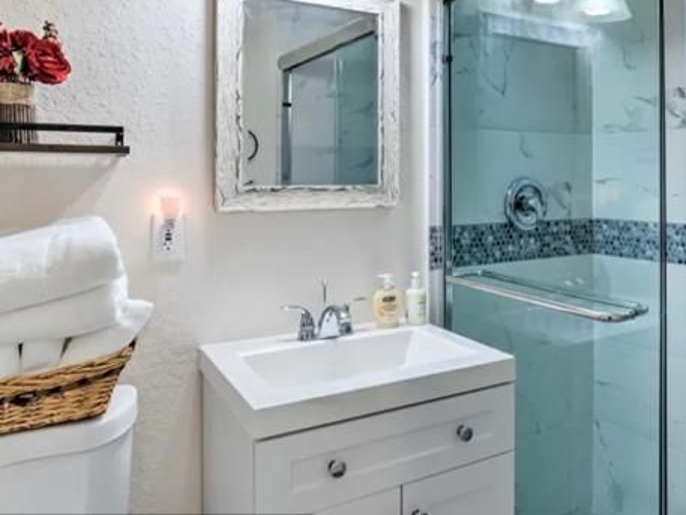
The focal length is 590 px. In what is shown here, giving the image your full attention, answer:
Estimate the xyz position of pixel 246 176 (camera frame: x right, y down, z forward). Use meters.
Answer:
(-0.24, -0.21, 1.55)

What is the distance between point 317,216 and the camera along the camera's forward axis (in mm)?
1658

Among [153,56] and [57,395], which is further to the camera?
[153,56]

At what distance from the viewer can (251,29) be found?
1527 mm

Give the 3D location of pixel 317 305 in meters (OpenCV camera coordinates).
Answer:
(-0.06, 0.13, 1.67)

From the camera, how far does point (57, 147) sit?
128 cm

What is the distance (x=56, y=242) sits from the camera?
1.08 metres

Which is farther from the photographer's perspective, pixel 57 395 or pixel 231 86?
pixel 231 86

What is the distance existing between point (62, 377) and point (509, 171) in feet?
4.18

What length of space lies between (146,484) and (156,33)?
108 cm

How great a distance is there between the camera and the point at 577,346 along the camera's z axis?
1.67 meters

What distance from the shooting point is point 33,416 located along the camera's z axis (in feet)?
3.66

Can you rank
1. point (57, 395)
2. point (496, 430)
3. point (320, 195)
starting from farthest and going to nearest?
point (320, 195)
point (496, 430)
point (57, 395)

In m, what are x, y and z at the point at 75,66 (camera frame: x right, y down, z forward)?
(-0.59, -0.43, 1.40)

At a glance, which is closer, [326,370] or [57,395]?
[57,395]

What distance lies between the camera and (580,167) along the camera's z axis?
1649 mm

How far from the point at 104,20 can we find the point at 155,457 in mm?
1038

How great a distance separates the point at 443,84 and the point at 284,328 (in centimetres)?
87

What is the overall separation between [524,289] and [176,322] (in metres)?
0.95

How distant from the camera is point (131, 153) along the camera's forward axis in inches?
57.4

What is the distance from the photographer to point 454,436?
1316mm

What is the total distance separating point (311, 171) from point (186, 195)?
0.33 m

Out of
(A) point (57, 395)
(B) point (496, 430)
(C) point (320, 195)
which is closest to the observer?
(A) point (57, 395)
